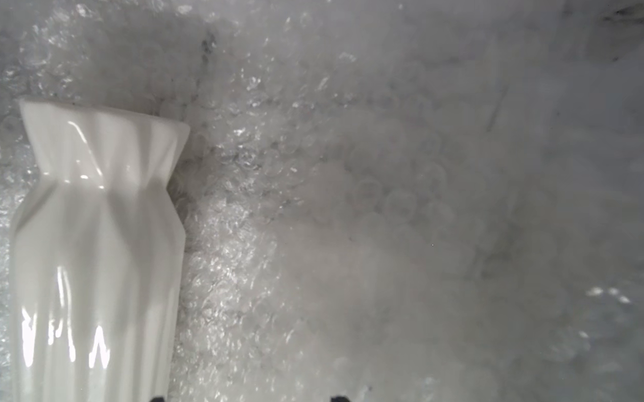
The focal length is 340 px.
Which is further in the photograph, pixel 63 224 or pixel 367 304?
pixel 367 304

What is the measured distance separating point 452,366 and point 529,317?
0.038 metres

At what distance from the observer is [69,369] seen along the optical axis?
9.9 cm

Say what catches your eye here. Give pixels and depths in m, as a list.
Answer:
- vase (95, 273): 0.100 m

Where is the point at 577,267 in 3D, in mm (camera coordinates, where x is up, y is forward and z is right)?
(-27, 167, 103)

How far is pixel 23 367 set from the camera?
9.9 centimetres

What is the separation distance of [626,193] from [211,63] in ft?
0.564

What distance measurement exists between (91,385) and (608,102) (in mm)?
214

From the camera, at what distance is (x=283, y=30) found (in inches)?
5.54

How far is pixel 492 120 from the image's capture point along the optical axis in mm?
154

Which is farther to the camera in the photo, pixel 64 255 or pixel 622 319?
pixel 622 319

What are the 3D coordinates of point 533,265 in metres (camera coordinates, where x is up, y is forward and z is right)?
(-0.026, 0.165, 0.086)

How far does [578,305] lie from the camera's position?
0.169 meters

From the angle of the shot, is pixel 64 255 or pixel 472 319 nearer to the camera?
pixel 64 255

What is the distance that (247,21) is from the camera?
139 mm

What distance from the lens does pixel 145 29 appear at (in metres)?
0.135

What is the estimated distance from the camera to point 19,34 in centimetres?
12.9

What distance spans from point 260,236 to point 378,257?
0.053m
